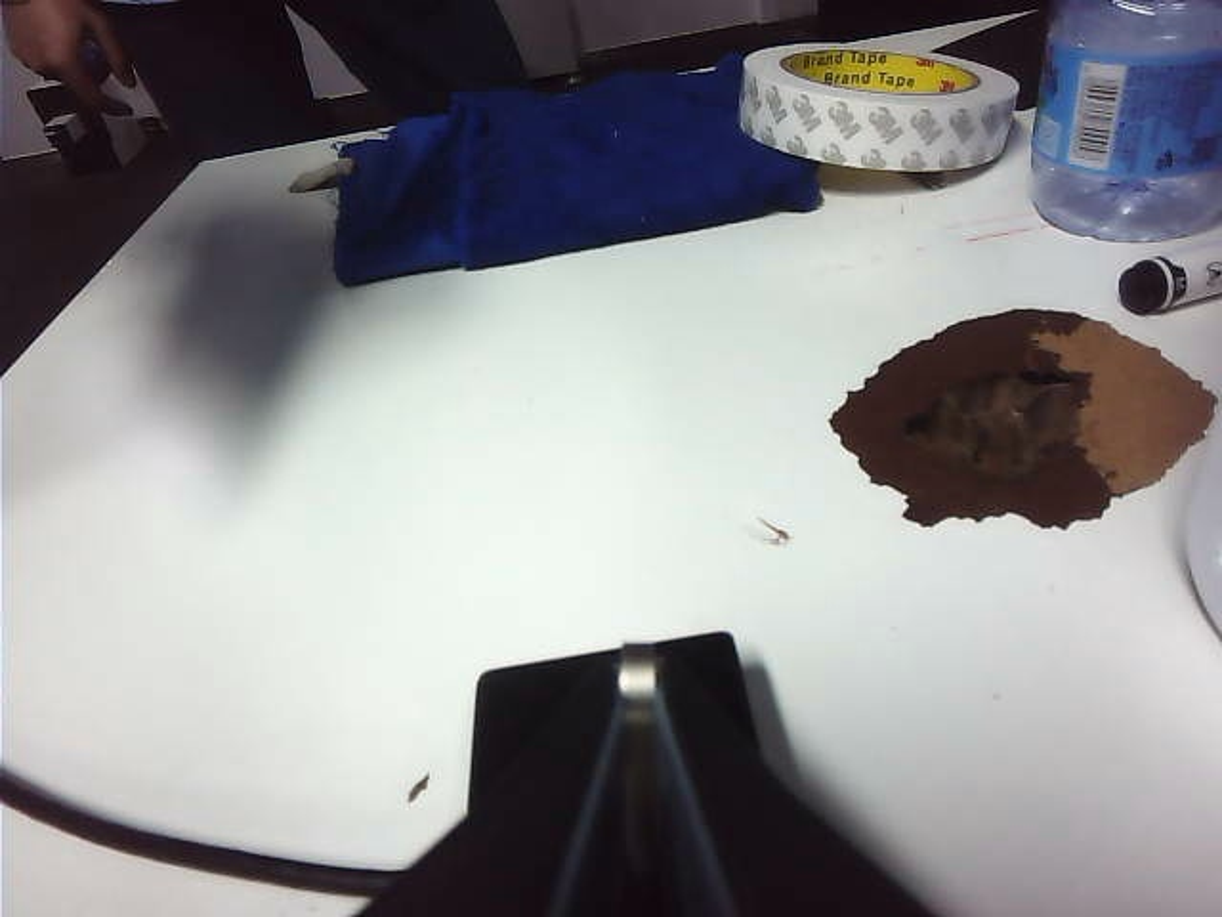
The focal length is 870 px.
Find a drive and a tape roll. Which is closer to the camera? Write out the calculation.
Drive: pixel (640, 673), depth ≈ 9.7 cm
Tape roll: pixel (879, 106), depth ≈ 33.5 cm
Depths: 9.7 < 33.5
Closer to the camera: drive
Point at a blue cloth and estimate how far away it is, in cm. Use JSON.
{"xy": [575, 161], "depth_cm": 39.2}
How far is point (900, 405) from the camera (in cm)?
24.9
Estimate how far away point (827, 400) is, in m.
0.26
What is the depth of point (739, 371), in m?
0.28
